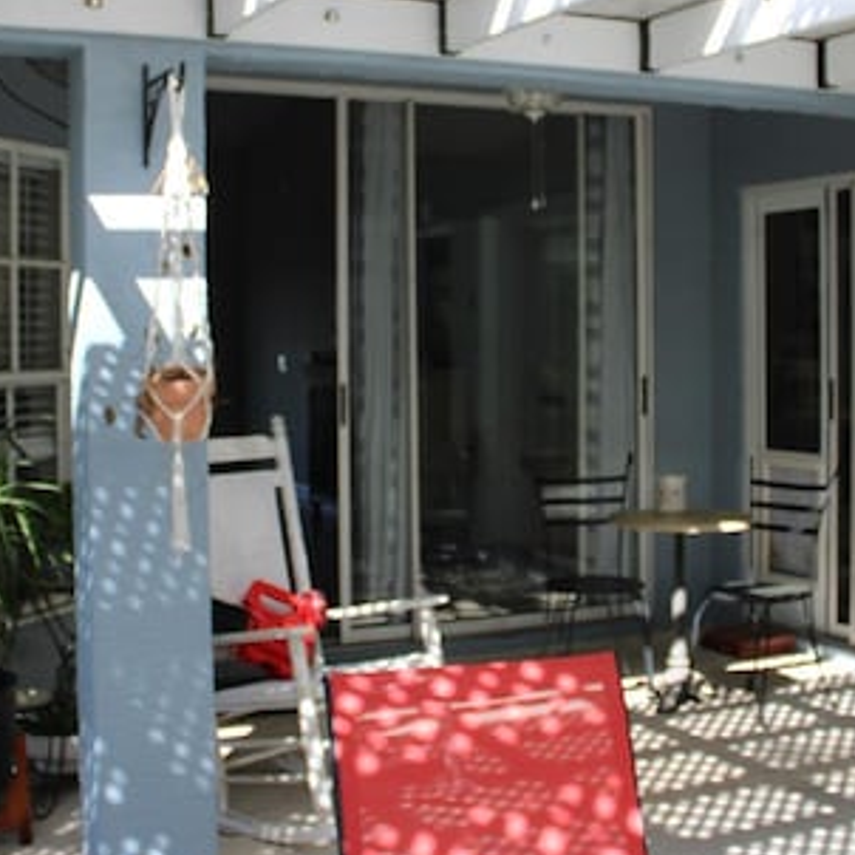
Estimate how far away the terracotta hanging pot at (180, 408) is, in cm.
391.0
